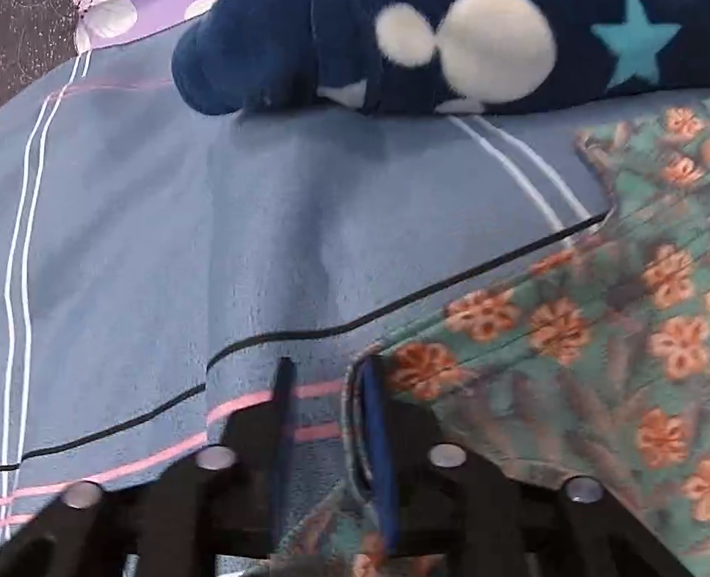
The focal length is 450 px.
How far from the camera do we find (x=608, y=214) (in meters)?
0.15

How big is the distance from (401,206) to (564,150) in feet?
0.26

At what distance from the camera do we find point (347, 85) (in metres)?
0.20

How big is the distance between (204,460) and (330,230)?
117 millimetres

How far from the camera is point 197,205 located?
0.23 metres

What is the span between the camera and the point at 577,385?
0.12 metres

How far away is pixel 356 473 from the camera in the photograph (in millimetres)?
123

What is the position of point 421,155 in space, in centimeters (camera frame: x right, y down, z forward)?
(3.1, -6.1, 20.1)

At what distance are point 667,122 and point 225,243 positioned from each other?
0.20 m

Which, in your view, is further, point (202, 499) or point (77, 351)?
point (77, 351)

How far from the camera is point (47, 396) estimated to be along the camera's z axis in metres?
0.19

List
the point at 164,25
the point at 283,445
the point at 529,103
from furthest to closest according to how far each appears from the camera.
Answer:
1. the point at 164,25
2. the point at 529,103
3. the point at 283,445

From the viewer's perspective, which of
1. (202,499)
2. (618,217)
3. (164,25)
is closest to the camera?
(202,499)

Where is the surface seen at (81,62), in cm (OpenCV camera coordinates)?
(-29.6, -24.2, 37.8)

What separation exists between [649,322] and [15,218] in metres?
0.36

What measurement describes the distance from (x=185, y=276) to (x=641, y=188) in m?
0.20

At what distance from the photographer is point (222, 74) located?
188 millimetres

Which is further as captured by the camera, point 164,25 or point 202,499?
point 164,25

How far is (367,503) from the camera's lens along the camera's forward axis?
11.8 cm

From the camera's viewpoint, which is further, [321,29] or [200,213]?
[200,213]

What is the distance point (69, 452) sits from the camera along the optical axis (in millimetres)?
174

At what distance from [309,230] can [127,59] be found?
0.36m

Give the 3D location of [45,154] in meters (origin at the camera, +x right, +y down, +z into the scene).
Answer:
(-0.233, -0.098, 0.272)
